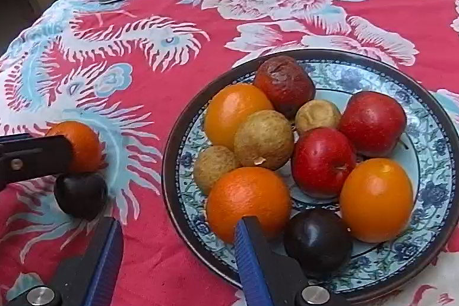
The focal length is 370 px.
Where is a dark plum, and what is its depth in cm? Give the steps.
Position in the image: (81, 194)
Opposite edges: (79, 174), (82, 220)
Size in pixels = √((82 - 79)² + (220 - 174)²) = 46 px
Real size ≈ 2.4 cm
Depth = focal length × real size / size in pixels = 370 × 2.4 / 46 = 19.3 cm
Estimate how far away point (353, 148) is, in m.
0.143
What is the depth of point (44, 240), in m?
0.183
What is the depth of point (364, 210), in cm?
12.3
